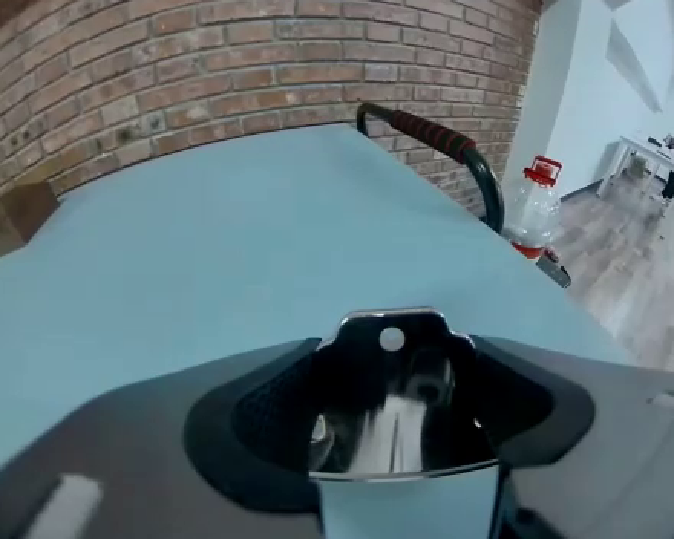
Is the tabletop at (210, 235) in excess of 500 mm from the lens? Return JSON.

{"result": false}

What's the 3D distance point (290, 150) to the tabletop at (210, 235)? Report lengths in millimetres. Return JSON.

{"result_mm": 276}

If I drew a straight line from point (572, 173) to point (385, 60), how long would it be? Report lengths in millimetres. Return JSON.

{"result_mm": 1961}

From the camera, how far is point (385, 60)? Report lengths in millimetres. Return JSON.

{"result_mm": 487}

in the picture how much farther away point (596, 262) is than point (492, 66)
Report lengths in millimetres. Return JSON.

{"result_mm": 423}

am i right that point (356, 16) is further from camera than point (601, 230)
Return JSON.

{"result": false}

